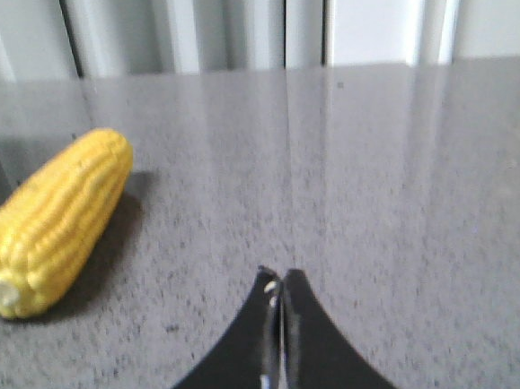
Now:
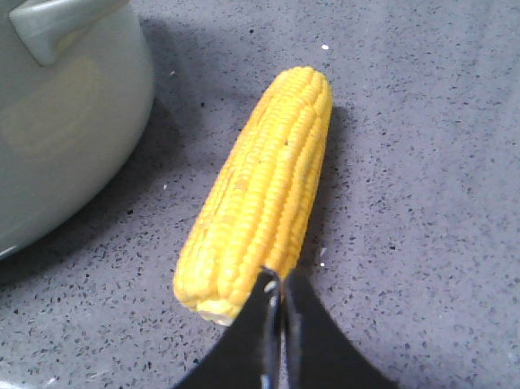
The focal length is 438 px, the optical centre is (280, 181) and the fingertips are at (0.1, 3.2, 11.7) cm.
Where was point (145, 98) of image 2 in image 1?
out of view
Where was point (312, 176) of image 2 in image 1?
[105, 192]
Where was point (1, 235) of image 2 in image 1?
out of view
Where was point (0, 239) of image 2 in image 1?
out of view
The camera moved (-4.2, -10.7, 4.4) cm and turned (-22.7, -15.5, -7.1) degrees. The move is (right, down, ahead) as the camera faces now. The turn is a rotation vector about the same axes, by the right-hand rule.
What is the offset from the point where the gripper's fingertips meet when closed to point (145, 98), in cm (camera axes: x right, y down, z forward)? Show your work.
In image 1: out of view, so can't triangulate
Estimated depth ≈ 26.0 cm
Right of the camera = (x − centre x) × depth / focal length = (145 − 280) × 26.0 / 438 = -8.0 cm
Down from the camera = (y − centre y) × depth / focal length = (98 − 181) × 26.0 / 438 = -4.9 cm
Offset = (right, down, depth) − fingertips = (-8.0, -4.9, 26.0) − (0.1, 3.2, 11.7) = (-8.1, -8.1, 14.3) cm
Between the fingers? no
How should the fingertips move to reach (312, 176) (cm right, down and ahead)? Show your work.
In image 1: (105, 192)
Lens distortion: small
With the camera's turn undone = (105, 192) rotated by (22.7, 15.5, 7.1) degrees = (236, 0)
Shift in y = 0 − 176 = -176 px
Pixels from centre = 0 − 181 = -181 px
Depth = (focal length × move down − pixels from centre × move ahead) / shift = (438 × (-10.7) − (-181) × 4.4) / (-176) = (-4686.6 − (-796.4)) / (-176) = -3890.2 / (-176) = 22.1 cm
Right of the camera = (x − centre x) × depth / focal length = (312 − 280) × 22.1 / 438 = 1.6 cm
Down from the camera = (y − centre y) × depth / focal length = (176 − 181) × 22.1 / 438 = -0.3 cm
Offset = (right, down, depth) − fingertips = (1.6, -0.3, 22.1) − (0.1, 3.2, 11.7) = (1.5, -3.5, 10.4) cm
Between the fingers? no
